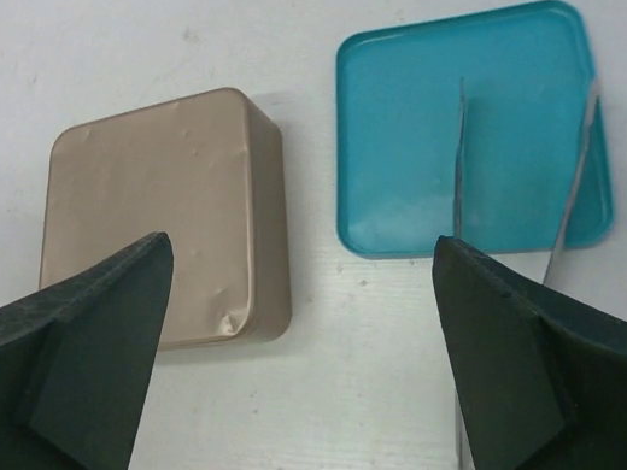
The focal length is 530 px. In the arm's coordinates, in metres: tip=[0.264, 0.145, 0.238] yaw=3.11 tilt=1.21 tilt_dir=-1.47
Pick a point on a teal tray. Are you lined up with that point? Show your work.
Teal tray: pixel (511, 51)
Where the gripper would land if lowered straight down: (422, 306)
Gap right in the picture ≈ 0.079 m
Gap up in the picture ≈ 0.185 m
Picture right, in the arm's axes = (cos(yaw), sin(yaw)) = (cos(3.11), sin(3.11)) = (-1.000, 0.032)
Picture up, in the arm's axes = (-sin(yaw), cos(yaw)) = (-0.032, -1.000)
Move = gap right × picture right + gap up × picture up = 0.079 × (-1.000, 0.032) + 0.185 × (-0.032, -1.000) = (-0.085, -0.182) m
Target = tip + move = (0.264, 0.145) + (-0.085, -0.182) = (0.179, -0.037) m
Distance to move = √((-0.085)² + (-0.182)²) = 0.201 m
Lined up (within 0.02 m)? 0.201 ≥ 0.02, so no
